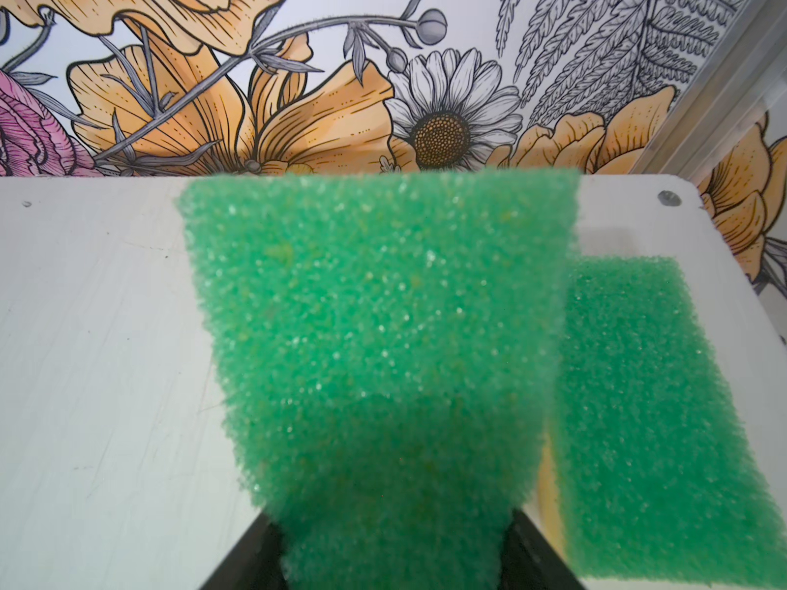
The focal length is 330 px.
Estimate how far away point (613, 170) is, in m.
0.330
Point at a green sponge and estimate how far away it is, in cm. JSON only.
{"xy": [667, 505], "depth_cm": 10.6}
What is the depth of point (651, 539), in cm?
10.2
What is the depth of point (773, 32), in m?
0.229
